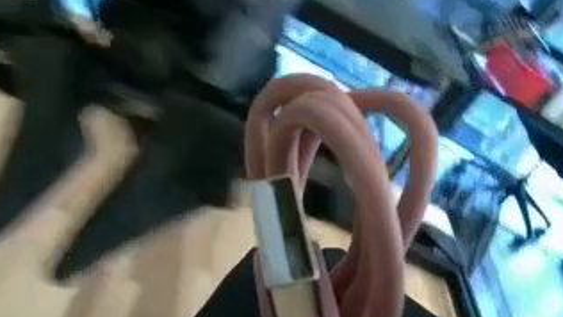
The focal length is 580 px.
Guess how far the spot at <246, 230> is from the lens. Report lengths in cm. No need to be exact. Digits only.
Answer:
60
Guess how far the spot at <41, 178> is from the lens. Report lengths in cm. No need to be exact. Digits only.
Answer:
22
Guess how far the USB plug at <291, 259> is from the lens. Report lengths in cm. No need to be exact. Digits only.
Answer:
7
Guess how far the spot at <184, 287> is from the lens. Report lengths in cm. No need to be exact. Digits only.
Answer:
48
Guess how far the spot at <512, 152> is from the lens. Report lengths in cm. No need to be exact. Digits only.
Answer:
375
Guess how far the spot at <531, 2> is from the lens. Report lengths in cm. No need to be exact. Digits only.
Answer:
358
